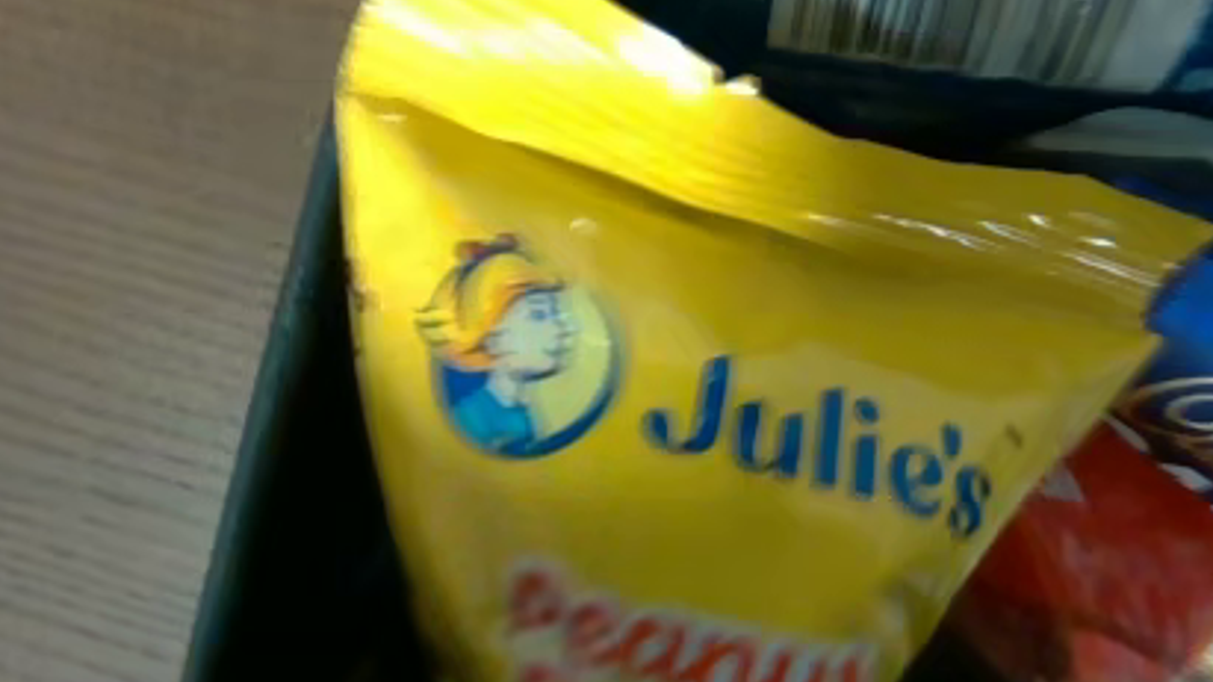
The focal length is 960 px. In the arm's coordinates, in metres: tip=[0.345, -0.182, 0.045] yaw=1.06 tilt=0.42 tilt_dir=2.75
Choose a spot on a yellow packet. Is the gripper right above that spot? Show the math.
Yellow packet: pixel (748, 338)
Where the gripper would land: (617, 618)
Error right in the picture ≈ 0.011 m
Error up in the picture ≈ 0.031 m
Picture right, in the arm's axes = (cos(yaw), sin(yaw)) = (cos(1.06), sin(1.06)) = (0.489, 0.872)
Picture up, in the arm's axes = (-sin(yaw), cos(yaw)) = (-0.872, 0.489)
Move = error right × picture right + error up × picture up = 0.011 × (0.489, 0.872) + 0.031 × (-0.872, 0.489) = (-0.022, 0.025) m
New position = tip + move = (0.345, -0.182) + (-0.022, 0.025) = (0.323, -0.157) m
Length of the move = √((-0.022)² + 0.025²) = 0.033 m
Lined up (within 0.02 m)? 0.033 ≥ 0.02, so no
